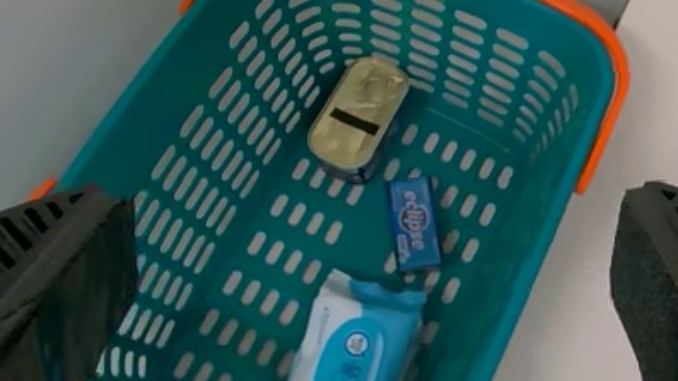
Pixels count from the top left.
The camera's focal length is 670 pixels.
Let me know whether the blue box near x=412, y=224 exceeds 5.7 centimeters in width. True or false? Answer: false
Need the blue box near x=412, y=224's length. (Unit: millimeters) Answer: 76 millimeters
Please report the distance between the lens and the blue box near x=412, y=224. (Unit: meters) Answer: 0.543 meters
